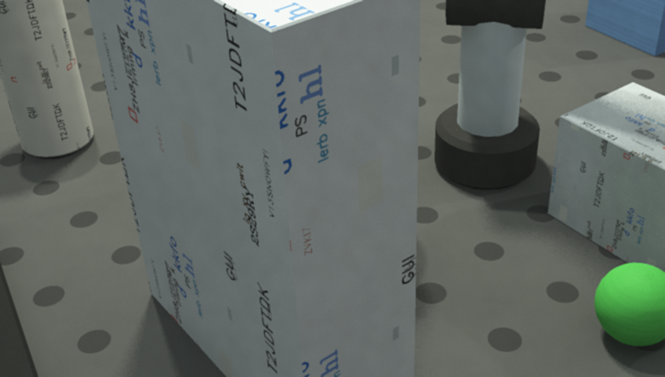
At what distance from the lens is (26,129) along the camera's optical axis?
1.997 feet

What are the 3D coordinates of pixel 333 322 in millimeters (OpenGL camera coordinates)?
(0, -55, -352)

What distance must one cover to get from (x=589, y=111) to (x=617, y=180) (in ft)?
0.15

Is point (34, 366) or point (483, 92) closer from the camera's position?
point (34, 366)

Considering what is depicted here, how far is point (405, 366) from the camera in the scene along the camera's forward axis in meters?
0.40

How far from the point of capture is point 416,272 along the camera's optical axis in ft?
1.65

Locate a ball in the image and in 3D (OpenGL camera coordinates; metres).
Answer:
(633, 304), at (0.150, -0.058, -0.424)

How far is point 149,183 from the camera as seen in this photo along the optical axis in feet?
1.39

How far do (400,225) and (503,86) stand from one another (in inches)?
8.57

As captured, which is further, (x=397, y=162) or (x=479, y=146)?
(x=479, y=146)

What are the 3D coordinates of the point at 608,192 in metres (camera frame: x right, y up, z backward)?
(0.160, -0.002, -0.493)

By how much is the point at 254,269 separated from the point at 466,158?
0.792ft

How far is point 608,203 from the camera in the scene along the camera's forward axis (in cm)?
49.6

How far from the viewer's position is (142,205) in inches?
17.55

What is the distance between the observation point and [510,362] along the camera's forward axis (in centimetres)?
44.2

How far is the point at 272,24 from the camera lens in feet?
0.89

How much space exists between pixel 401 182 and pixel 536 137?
0.819ft

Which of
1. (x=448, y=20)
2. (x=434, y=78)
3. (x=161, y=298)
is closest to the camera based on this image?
(x=161, y=298)
